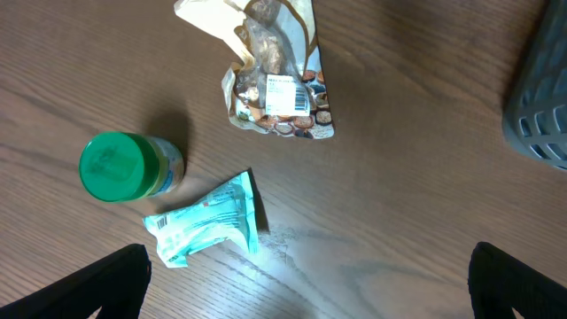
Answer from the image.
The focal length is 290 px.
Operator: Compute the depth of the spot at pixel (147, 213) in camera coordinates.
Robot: Its depth is about 34.4 centimetres.
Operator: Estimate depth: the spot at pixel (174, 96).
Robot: The spot at pixel (174, 96) sits about 34.4 centimetres away.
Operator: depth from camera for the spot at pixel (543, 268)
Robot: Roughly 29.8 centimetres from the viewpoint.
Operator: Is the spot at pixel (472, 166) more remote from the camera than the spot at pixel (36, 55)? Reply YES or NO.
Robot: NO
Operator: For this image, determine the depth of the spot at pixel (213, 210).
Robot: I'd estimate 29.3 centimetres.
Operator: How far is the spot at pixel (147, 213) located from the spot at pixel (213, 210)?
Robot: I get 10.7 centimetres.
